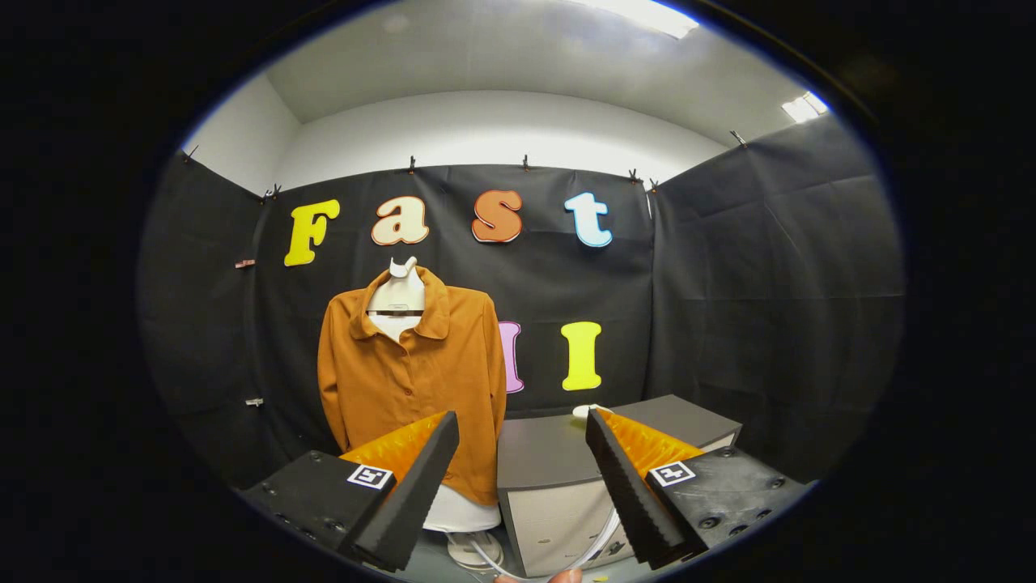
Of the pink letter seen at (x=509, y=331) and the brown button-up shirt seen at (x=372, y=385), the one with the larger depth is the pink letter.
